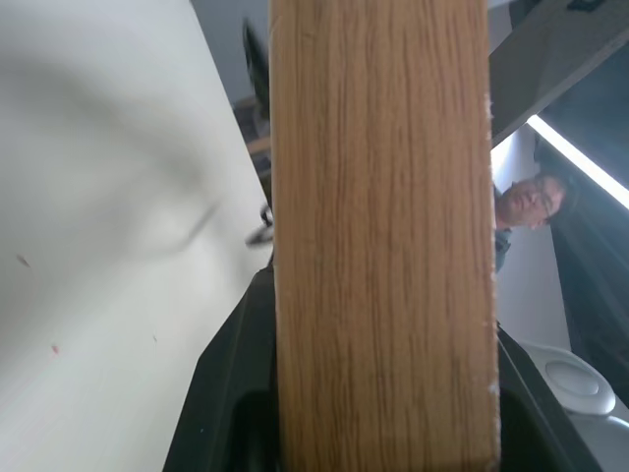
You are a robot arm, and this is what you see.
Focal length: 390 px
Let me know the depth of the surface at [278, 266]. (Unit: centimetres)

6.1 centimetres

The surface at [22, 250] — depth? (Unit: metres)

0.159 metres

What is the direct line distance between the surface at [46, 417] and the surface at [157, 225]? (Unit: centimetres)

13.9 centimetres

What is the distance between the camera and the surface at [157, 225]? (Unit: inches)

10.4 inches

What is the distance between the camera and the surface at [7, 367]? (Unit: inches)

5.6 inches

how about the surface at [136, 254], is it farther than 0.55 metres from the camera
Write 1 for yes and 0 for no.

0

